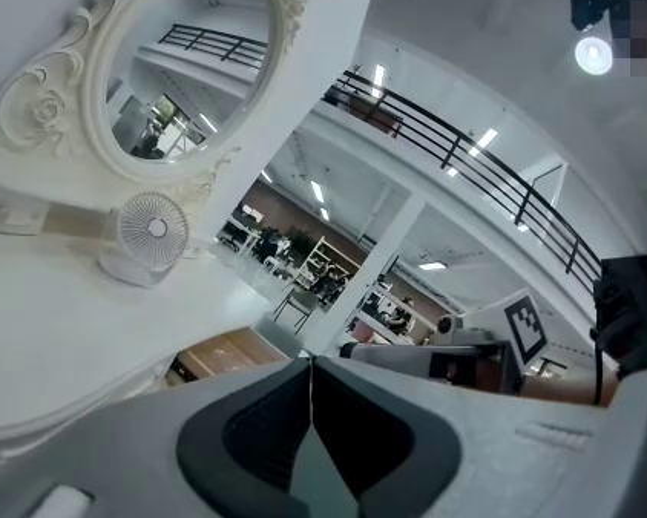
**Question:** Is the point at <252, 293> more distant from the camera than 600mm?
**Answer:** yes

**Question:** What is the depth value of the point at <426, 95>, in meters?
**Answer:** 3.663m

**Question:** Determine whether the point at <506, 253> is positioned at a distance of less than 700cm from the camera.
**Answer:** yes

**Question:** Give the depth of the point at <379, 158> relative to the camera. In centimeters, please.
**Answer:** 279.0cm

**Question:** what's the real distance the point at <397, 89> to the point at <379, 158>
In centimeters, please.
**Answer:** 239.8cm

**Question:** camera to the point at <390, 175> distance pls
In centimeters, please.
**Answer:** 276.9cm

